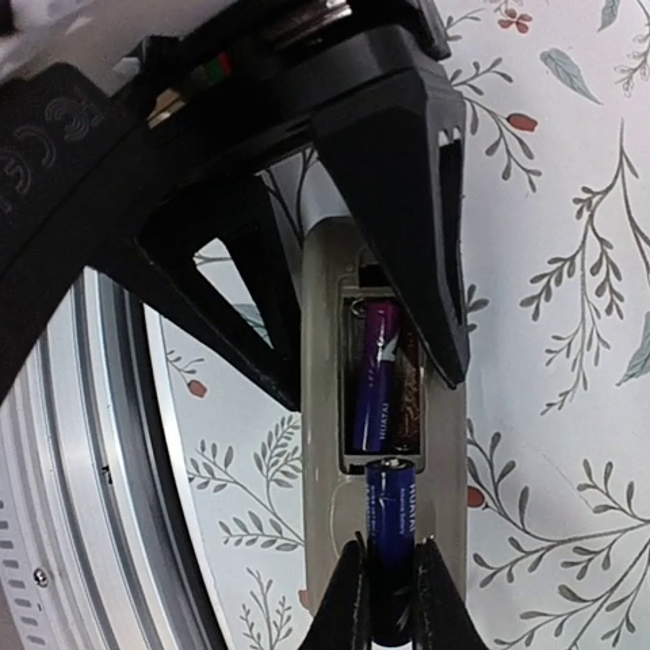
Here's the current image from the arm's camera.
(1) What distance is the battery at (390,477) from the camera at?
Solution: approximately 8.6 cm
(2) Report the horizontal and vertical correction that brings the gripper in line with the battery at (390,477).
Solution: left by 0.0 cm; up by 2.3 cm
